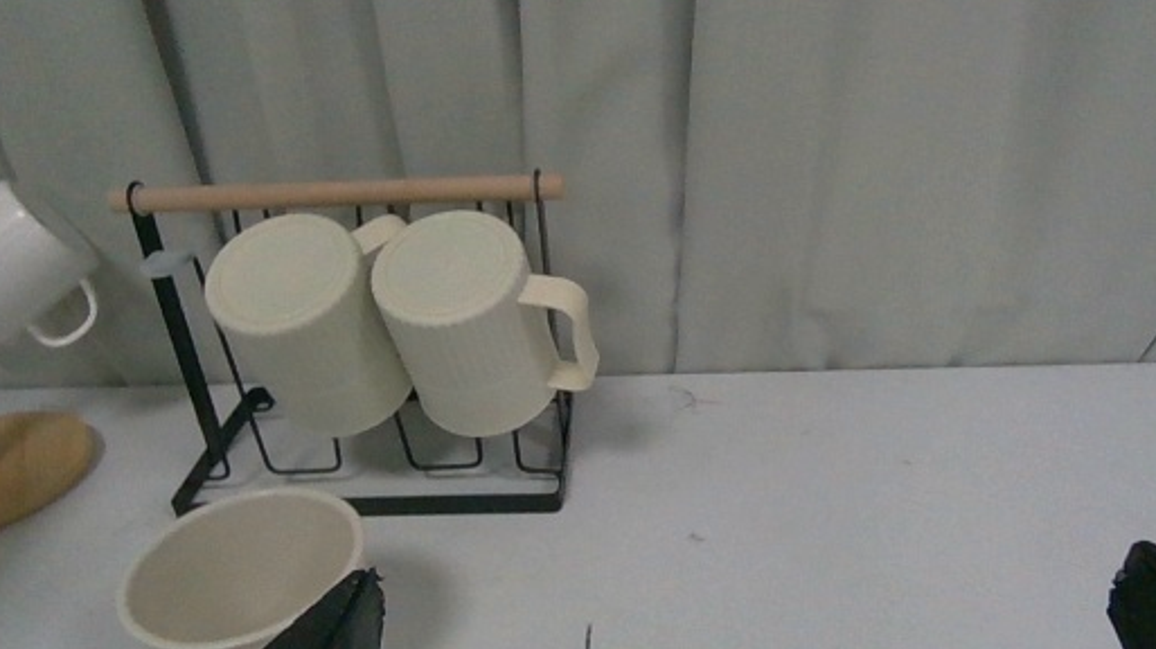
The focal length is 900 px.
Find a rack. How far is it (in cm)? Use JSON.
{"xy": [526, 485], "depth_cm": 53.0}
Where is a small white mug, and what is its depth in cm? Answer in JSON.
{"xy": [289, 300], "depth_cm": 41.9}
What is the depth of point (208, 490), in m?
0.534
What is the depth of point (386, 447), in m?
0.552
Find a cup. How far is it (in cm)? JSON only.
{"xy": [465, 305], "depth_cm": 41.5}
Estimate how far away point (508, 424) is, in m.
0.481
